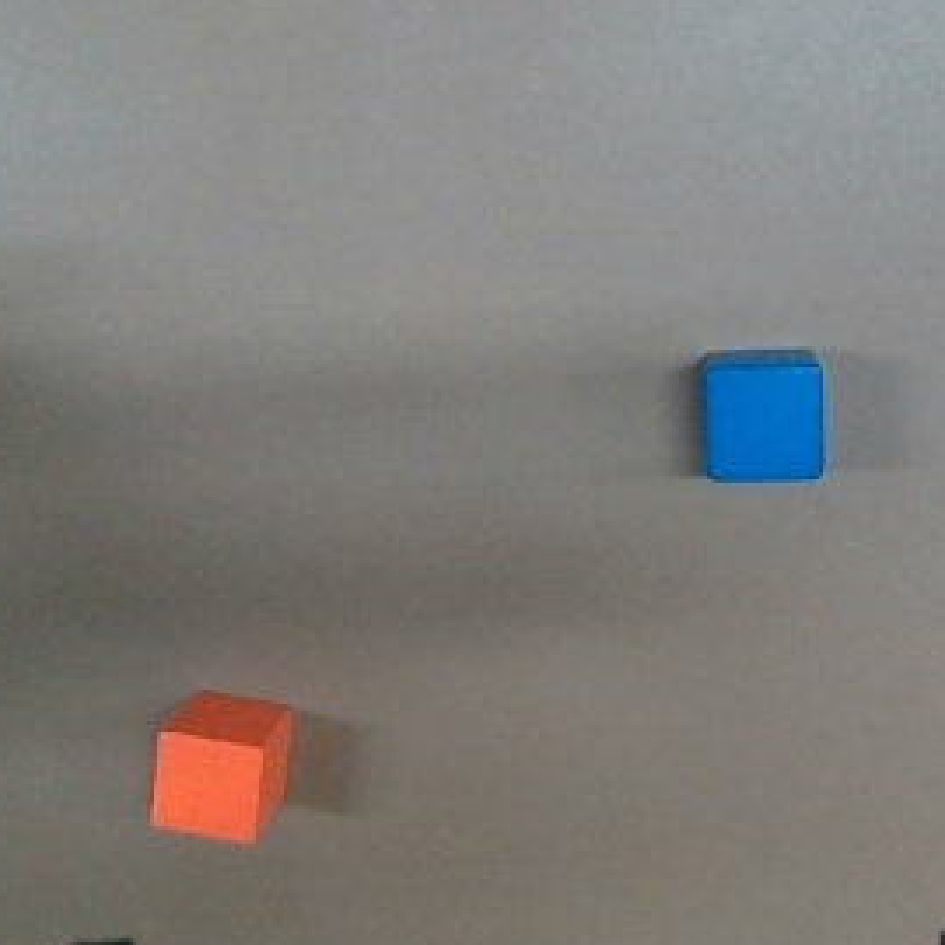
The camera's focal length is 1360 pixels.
In the real scene, the small orange-red matte cube @ (x=222, y=754) and the blue block @ (x=768, y=397) are separated by 299 mm, point to point.
For the blue block @ (x=768, y=397), the width is 48 mm.
The small orange-red matte cube @ (x=222, y=754) has a width of 58 mm.
The range from the camera to the small orange-red matte cube @ (x=222, y=754) is 622 mm.
